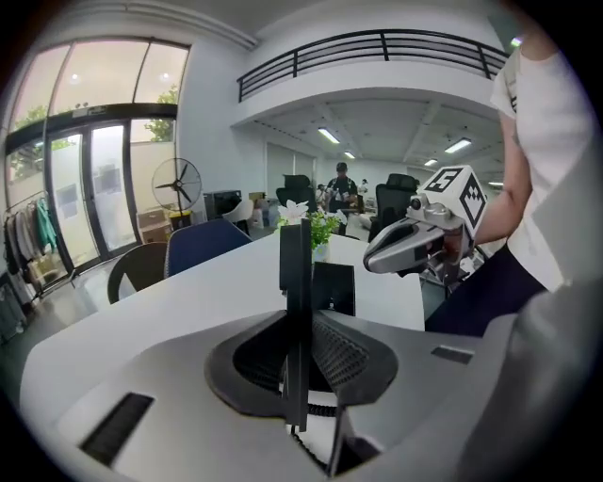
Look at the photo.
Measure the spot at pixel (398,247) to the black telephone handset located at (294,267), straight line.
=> around 137 mm
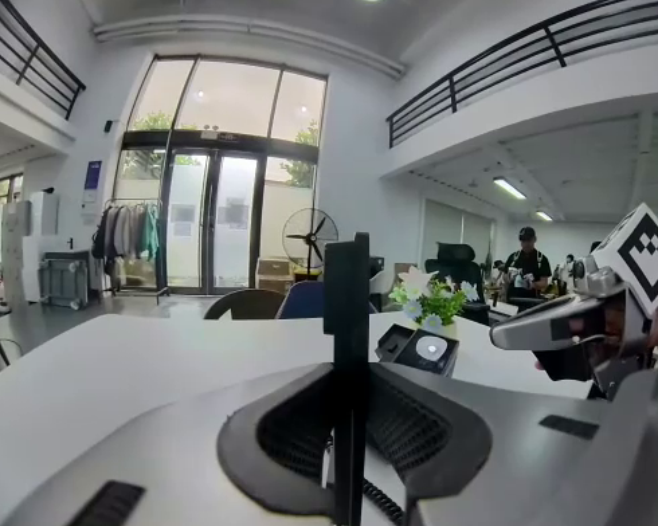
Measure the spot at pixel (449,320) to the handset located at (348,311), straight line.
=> around 365 mm
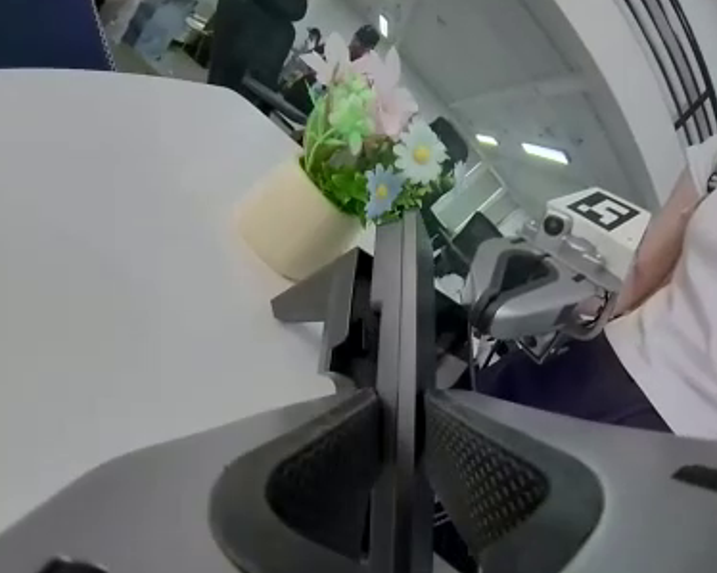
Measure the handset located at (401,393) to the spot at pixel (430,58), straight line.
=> around 5930 mm
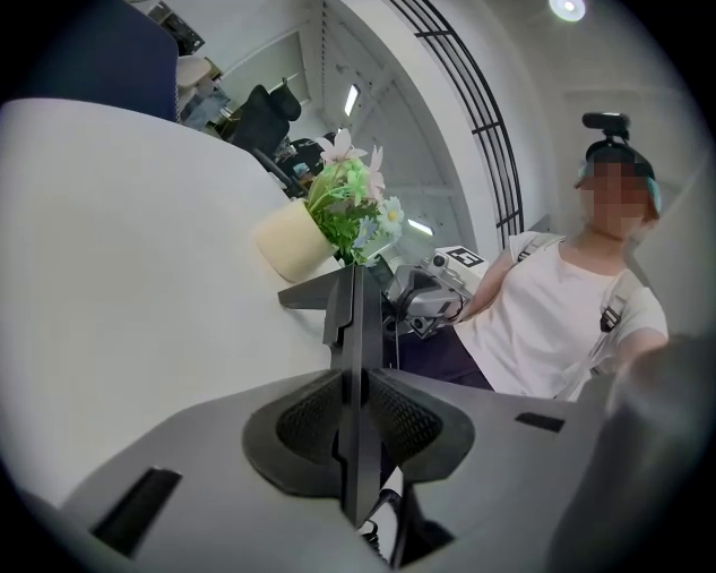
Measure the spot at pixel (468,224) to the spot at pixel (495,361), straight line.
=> around 2751 mm
